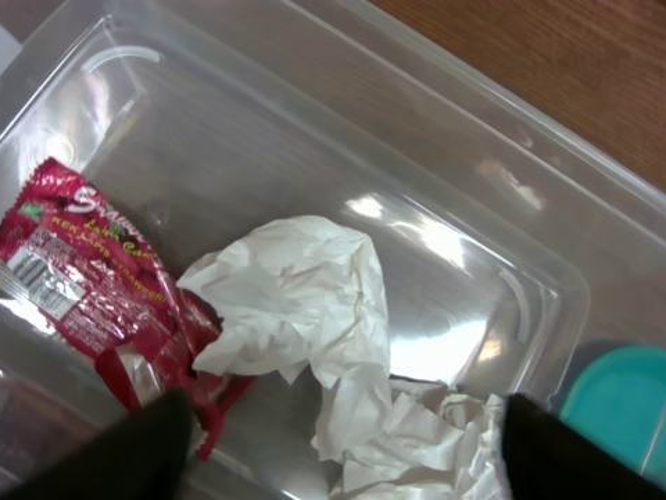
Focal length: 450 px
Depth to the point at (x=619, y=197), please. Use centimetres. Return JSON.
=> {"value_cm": 15.3}
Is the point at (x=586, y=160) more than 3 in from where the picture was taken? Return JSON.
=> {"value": true}
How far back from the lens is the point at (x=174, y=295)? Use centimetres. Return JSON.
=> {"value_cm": 20.8}
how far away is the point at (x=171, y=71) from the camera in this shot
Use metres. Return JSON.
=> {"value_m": 0.249}
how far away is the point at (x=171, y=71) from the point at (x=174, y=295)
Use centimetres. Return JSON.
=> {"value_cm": 12.6}
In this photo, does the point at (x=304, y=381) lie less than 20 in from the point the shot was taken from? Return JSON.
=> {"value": true}
